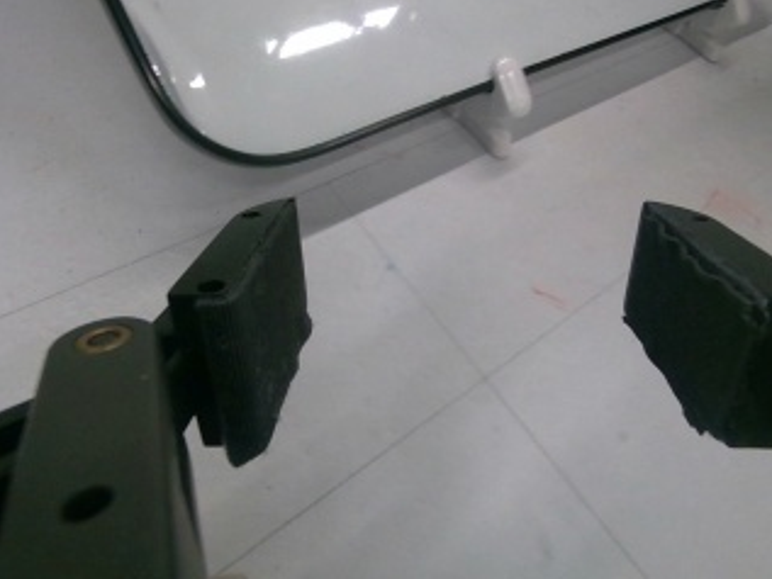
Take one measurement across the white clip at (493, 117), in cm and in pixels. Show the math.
Real span ≈ 3.1 cm
Edge pixels: (475, 138), (527, 83)
Apparent span = √((527 - 475)² + (138 - 83)²) = 76 px
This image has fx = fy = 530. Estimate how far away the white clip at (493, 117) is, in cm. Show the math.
Distance = focal length × real span / apparent span = 530 × 3.1 / 76 = 21.6 cm
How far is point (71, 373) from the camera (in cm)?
6.8
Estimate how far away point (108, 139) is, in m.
0.184
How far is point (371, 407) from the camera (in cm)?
15.5
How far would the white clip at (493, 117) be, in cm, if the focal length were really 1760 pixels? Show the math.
Distance = focal length × real span / apparent span = 1760 × 3.1 / 76 = 71.8 cm
